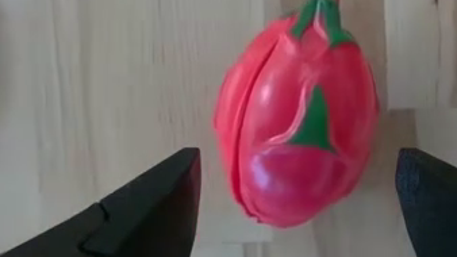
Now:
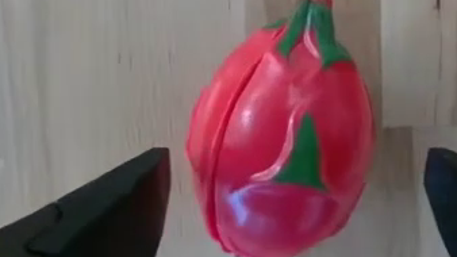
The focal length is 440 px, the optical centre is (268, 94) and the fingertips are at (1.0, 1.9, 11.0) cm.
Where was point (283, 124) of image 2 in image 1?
[296, 94]
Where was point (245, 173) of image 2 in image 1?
[264, 137]
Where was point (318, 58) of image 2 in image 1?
[326, 40]
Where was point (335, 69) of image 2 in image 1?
[341, 49]
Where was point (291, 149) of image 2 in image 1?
[303, 115]
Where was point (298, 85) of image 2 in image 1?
[308, 62]
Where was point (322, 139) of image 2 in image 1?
[330, 108]
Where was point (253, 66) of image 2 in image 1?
[270, 49]
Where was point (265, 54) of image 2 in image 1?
[281, 37]
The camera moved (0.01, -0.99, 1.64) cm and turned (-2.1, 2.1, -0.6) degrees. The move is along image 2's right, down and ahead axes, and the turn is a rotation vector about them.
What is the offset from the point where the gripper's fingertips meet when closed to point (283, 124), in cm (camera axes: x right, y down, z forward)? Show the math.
In image 1: (296, 94)
Lens distortion: small
Corrected for the turn = (296, 94) rotated by (2.1, -2.1, 0.6) degrees = (280, 78)
Shift in y = 78 - 124 = -46 px
Pixels from centre = 78 - 94 = -16 px
Depth = (focal length × move down - pixels from centre × move ahead) / shift = (440 × (-0.99) - (-16) × 1.64) / (-46) = (-435.6 - (-26.24)) / (-46) = -409.36 / (-46) = 8.9 cm
Right of the camera = (x - centre x) × depth / focal length = (283 - 268) × 8.9 / 440 = 0.3 cm
Down from the camera = (y - centre y) × depth / focal length = (124 - 94) × 8.9 / 440 = 0.6 cm
Offset = (right, down, depth) - fingertips = (0.3, 0.6, 8.9) - (1.0, 1.9, 11.0) = (-0.7, -1.3, -2.1) cm
Between the fingers? no
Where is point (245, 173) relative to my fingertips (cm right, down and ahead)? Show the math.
In image 1: (264, 137)
Lens distortion: small
Corrected for the turn = (264, 137) rotated by (2.1, -2.1, 0.6) degrees = (248, 121)
Shift in y = 121 - 173 = -52 px
Pixels from centre = 121 - 94 = 27 px
Depth = (focal length × move down - pixels from centre × move ahead) / shift = (440 × (-0.99) - 27 × 1.64) / (-52) = (-435.6 - 44.28) / (-52) = -479.88 / (-52) = 9.2 cm
Right of the camera = (x - centre x) × depth / focal length = (245 - 268) × 9.2 / 440 = -0.5 cm
Down from the camera = (y - centre y) × depth / focal length = (173 - 94) × 9.2 / 440 = 1.7 cm
Offset = (right, down, depth) - fingertips = (-0.5, 1.7, 9.2) - (1.0, 1.9, 11.0) = (-1.5, -0.2, -1.8) cm
Between the fingers? yes
